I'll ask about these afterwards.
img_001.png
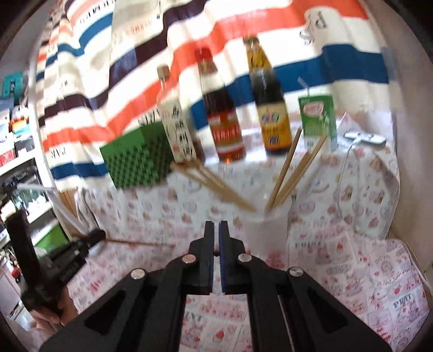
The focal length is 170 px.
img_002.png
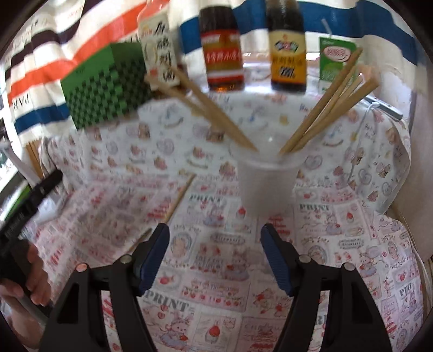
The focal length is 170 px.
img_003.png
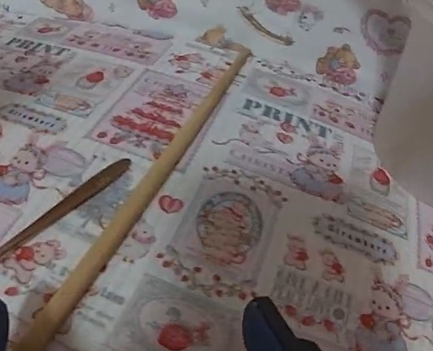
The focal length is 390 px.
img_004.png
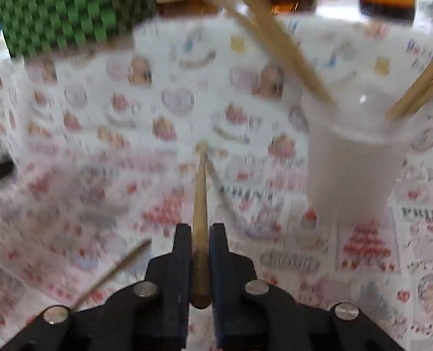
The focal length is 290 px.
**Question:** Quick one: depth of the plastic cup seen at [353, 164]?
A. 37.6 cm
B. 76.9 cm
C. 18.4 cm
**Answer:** C

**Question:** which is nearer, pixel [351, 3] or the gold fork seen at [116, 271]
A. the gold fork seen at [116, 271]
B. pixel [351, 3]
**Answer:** A

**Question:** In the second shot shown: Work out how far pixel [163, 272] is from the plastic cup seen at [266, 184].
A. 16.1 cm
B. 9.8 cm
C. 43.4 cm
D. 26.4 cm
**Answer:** A

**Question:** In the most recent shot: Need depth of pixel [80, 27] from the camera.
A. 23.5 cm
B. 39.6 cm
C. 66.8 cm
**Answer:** A

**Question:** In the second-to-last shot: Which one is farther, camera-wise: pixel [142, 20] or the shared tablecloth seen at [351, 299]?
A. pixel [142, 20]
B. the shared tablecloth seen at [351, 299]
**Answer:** A

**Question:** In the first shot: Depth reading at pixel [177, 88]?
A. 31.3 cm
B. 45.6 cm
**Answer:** A

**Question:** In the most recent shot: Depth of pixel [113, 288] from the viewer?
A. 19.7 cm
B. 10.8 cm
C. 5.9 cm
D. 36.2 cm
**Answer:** A

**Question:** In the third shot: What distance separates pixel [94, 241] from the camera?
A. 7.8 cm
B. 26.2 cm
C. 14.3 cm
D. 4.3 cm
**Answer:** C

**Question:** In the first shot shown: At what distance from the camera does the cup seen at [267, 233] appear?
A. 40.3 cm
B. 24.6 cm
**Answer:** B

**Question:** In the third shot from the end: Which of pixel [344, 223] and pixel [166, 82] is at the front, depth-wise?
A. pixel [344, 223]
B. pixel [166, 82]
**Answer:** A

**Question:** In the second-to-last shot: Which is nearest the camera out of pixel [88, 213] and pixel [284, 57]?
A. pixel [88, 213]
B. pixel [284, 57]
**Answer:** A

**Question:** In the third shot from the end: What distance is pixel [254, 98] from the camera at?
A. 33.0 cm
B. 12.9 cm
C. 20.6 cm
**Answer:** C

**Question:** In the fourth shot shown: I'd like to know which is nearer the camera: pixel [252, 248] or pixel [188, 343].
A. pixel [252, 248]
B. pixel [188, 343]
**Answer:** B

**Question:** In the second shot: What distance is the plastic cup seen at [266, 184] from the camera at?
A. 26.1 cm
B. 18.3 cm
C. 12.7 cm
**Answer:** B

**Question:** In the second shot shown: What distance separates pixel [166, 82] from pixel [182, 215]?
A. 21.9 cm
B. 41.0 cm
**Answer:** A

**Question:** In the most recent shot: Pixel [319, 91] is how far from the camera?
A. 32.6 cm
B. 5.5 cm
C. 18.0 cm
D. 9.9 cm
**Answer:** C

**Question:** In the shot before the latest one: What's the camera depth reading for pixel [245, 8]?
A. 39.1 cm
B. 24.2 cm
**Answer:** B

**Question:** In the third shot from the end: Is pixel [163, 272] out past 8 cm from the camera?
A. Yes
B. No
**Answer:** A

